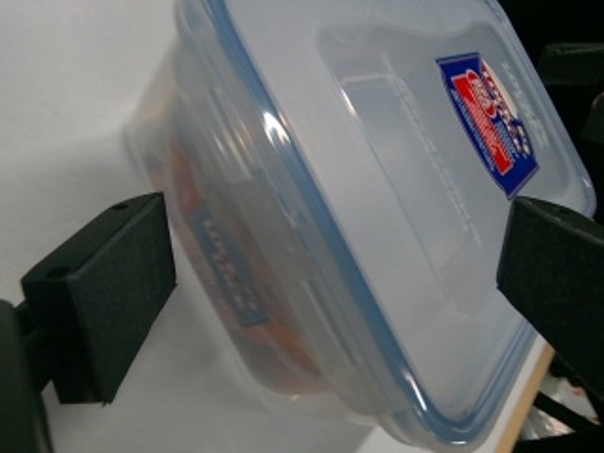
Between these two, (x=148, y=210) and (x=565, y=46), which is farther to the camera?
(x=565, y=46)

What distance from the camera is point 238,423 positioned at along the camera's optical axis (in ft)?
0.419

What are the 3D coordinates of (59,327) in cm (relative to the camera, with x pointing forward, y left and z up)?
(6.7, 3.9, -1.6)

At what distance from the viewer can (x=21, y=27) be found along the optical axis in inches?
4.94

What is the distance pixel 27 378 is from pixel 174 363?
0.070 m

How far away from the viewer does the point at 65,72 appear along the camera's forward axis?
0.425 ft

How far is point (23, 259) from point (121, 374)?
0.168 ft

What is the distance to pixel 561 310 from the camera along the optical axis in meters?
0.083

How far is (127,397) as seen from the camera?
4.38 inches

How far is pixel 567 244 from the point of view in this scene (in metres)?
0.081

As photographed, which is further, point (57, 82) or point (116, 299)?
point (57, 82)

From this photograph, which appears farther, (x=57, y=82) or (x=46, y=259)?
(x=57, y=82)

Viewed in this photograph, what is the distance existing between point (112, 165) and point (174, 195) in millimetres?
25

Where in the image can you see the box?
[363, 189]

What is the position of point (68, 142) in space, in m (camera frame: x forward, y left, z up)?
(0.123, 0.070, 0.025)

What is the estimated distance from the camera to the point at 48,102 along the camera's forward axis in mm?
123

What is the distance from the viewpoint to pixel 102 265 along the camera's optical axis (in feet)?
0.236

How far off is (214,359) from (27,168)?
0.252 ft
